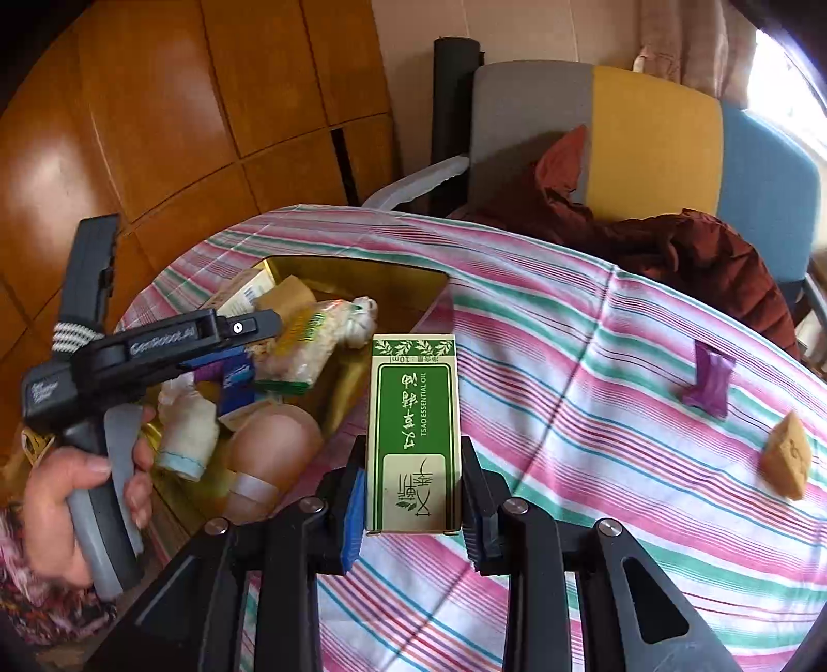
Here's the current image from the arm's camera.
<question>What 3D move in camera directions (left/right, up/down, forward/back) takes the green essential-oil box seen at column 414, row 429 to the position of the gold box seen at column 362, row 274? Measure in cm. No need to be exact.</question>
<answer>Left: 5 cm, up: 11 cm, forward: 22 cm</answer>
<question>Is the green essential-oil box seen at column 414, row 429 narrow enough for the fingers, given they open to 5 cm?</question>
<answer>Yes</answer>
